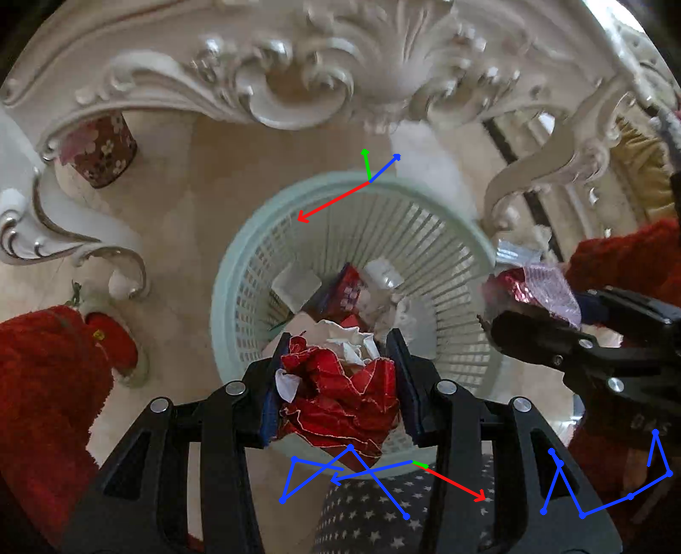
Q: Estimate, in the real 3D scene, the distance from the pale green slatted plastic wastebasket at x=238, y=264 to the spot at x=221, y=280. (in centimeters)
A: 1.8 cm.
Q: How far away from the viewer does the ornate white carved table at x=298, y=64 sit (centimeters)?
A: 11.6 cm.
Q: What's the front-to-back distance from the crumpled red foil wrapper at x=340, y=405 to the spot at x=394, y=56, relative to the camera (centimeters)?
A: 3.6 cm.
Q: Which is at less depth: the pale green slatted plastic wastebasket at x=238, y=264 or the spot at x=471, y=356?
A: The pale green slatted plastic wastebasket at x=238, y=264.
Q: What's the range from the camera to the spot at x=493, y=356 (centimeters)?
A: 19.6 cm.
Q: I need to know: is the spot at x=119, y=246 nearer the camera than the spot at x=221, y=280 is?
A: No.
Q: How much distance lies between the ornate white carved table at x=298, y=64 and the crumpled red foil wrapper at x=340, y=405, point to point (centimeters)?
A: 17.4 cm.
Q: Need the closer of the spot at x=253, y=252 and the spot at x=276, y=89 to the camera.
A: The spot at x=276, y=89.
